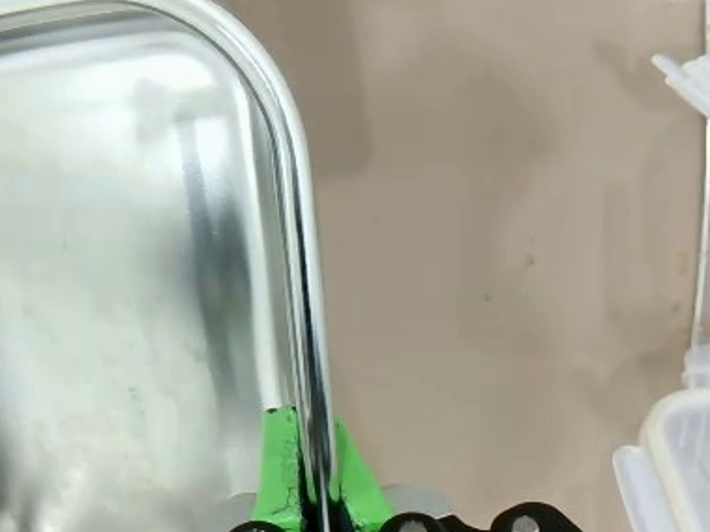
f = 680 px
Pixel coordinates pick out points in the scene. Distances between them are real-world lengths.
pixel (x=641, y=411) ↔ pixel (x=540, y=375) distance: 6.2 cm
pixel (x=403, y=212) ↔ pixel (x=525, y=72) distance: 8.4 cm
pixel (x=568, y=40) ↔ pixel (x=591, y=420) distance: 18.4 cm
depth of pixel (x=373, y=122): 29.1 cm
